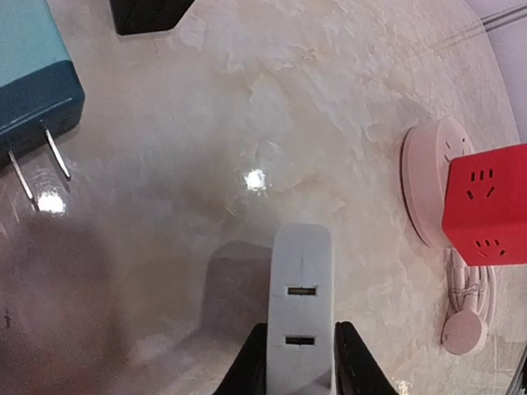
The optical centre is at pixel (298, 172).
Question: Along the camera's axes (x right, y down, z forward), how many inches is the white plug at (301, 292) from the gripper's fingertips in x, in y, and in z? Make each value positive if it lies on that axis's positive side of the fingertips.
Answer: [0.0, -0.8, -0.6]

